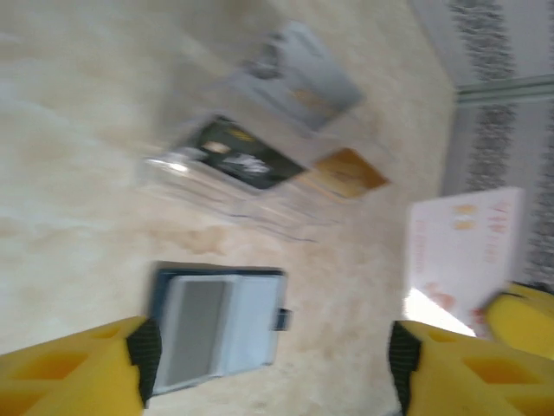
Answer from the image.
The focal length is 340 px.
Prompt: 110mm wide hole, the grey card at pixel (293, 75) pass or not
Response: Yes

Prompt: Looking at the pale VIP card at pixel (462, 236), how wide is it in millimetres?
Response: About 49mm

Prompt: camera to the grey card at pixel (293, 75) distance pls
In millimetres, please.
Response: About 216mm

